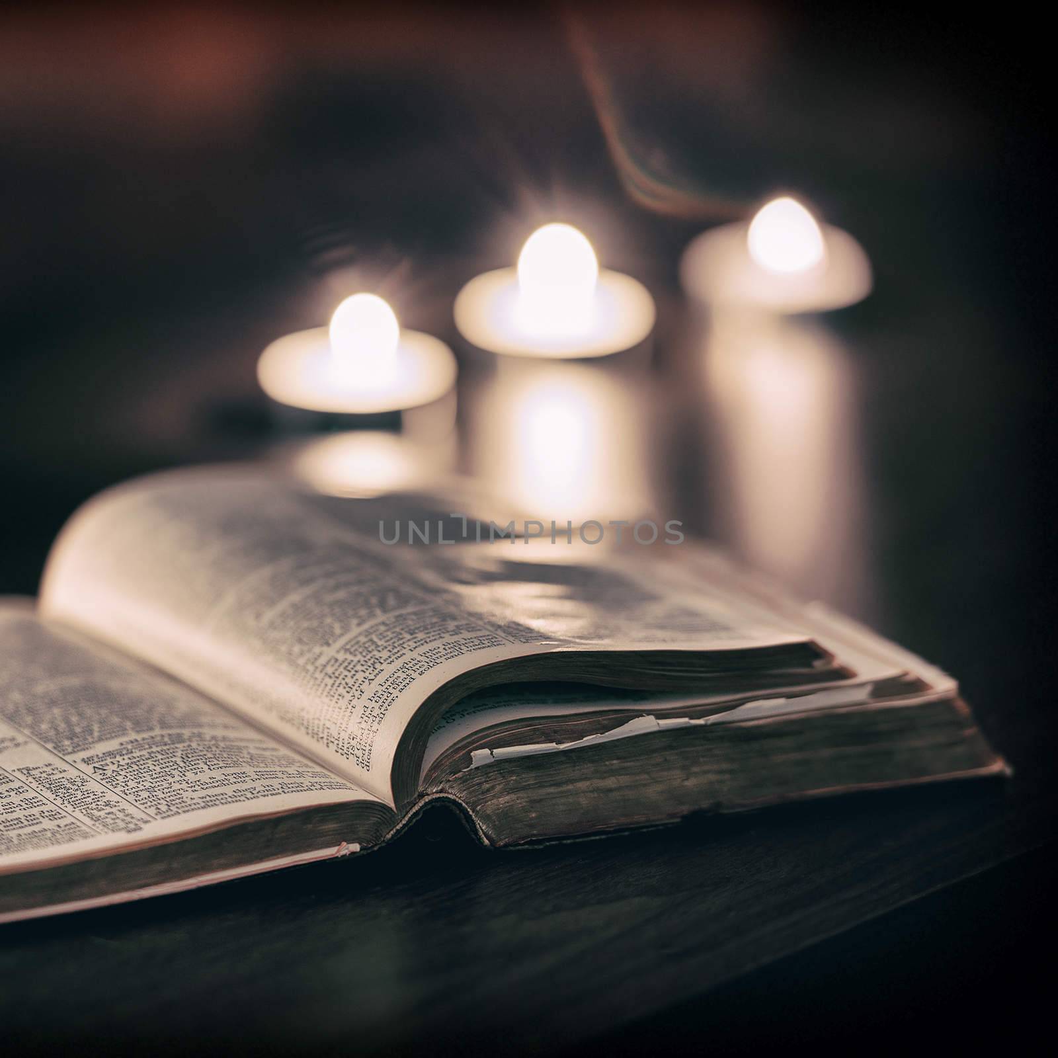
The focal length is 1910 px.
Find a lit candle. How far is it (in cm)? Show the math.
Pixel: (555, 303)
Edge pixels: (455, 303), (652, 303)
Apparent span = 652 - 455 = 197 px
True span: about 4.2 cm
Depth = focal length * true span / apparent span = 1910 * 4.2 / 197 = 40.7 cm
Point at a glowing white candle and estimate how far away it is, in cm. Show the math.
Pixel: (357, 363)
Edge pixels: (257, 367), (454, 361)
Apparent span = sqrt((454 - 257)^2 + (367 - 361)^2) = 197 px
True span: about 3.8 cm
Depth = focal length * true span / apparent span = 1910 * 3.8 / 197 = 36.8 cm
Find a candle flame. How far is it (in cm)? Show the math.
Pixel: (557, 282)
Edge pixels: (553, 336), (560, 225)
Apparent span = sqrt((560 - 553)^2 + (336 - 225)^2) = 111 px
True span: about 2.3 cm
Depth = focal length * true span / apparent span = 1910 * 2.3 / 111 = 39.6 cm
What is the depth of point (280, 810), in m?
0.214
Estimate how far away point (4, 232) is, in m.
0.497
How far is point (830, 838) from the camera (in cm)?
22.2
